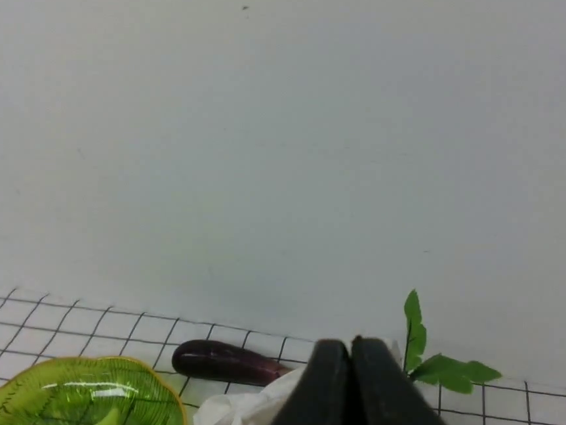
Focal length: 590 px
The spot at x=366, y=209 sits 0.581 metres from the camera.
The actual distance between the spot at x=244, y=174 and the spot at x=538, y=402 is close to 0.407 metres.
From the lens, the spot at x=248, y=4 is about 0.493 metres away.
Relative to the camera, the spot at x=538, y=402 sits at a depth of 0.637 metres.
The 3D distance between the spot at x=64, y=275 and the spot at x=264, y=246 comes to 0.298 metres.
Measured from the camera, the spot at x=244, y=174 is 0.601 metres away.
